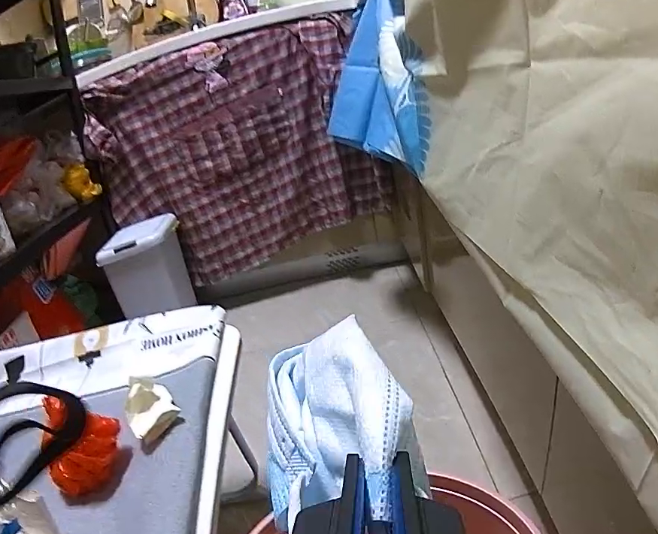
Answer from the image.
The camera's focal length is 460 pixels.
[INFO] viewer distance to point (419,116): 49.2 centimetres
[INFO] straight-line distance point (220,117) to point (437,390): 89.1 centimetres
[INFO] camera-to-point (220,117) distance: 119.3 centimetres
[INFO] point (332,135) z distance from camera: 93.3 centimetres
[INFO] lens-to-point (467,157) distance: 39.0 centimetres
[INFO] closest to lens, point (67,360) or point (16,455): point (16,455)
